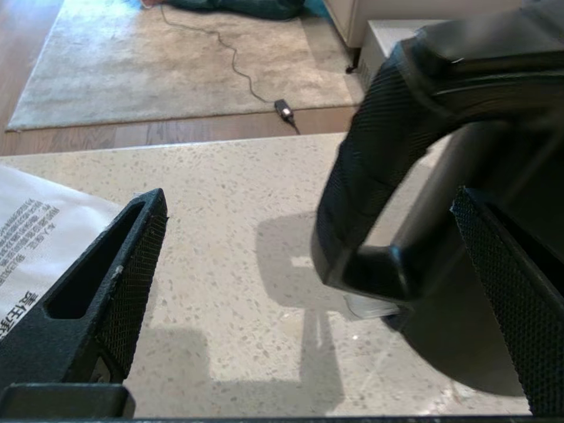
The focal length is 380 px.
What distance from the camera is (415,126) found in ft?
0.361

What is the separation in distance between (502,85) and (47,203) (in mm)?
292

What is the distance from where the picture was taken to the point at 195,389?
20.9cm

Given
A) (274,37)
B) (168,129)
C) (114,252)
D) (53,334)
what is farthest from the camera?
(274,37)

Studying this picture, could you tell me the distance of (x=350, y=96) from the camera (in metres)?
1.793

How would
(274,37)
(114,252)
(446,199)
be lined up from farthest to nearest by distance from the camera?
(274,37) > (446,199) > (114,252)

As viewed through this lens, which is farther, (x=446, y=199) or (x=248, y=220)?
(x=248, y=220)

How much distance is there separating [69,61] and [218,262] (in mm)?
2122

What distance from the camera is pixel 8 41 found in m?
2.050

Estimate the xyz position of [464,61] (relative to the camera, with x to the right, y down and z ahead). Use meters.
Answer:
(0.048, -0.039, 0.100)

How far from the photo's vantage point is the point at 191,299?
243mm

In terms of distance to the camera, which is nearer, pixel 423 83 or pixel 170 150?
pixel 423 83

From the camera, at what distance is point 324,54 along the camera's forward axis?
2.022m

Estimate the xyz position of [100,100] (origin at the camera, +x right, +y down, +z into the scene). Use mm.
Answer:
(-833, -510, 1734)

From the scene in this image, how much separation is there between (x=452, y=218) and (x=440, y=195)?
0.037ft

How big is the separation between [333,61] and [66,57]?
1379mm

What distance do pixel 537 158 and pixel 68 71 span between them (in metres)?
2.197

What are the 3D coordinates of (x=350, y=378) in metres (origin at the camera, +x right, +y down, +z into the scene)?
(0.039, 0.096, 0.217)

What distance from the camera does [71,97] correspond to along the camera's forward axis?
1.743 meters

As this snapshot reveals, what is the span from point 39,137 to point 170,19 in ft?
3.680

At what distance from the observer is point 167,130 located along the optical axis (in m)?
1.609

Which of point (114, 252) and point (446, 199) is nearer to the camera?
point (114, 252)

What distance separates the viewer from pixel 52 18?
2228 millimetres
